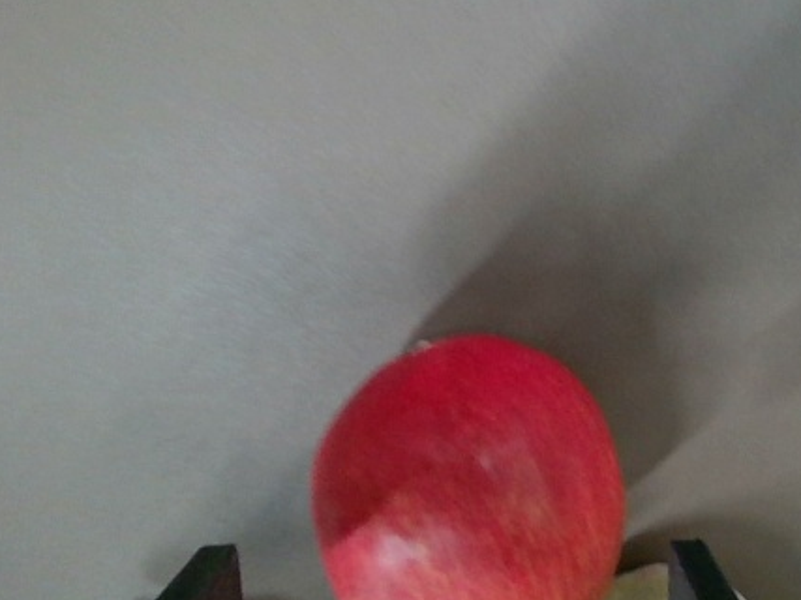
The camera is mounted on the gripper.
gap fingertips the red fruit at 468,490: 0.028 metres
